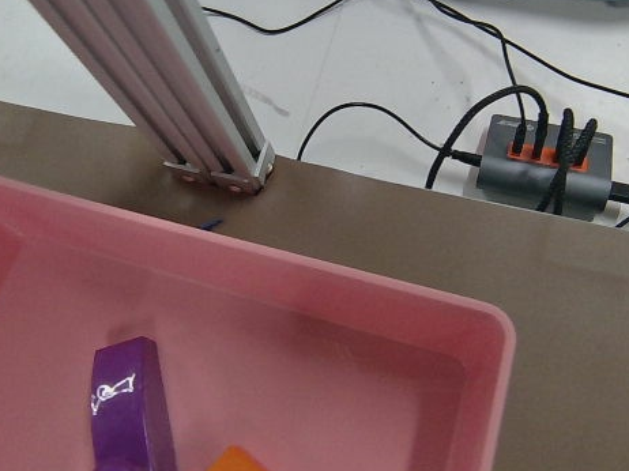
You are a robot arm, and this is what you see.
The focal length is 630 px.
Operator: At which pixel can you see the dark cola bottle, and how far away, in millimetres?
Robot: I can't see the dark cola bottle here.
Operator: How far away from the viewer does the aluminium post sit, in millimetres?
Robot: About 247mm.
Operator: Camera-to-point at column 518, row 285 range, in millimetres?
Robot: About 372mm.
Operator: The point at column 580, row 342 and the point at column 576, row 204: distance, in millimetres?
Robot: About 142mm.
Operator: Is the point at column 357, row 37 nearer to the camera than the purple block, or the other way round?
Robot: The purple block.
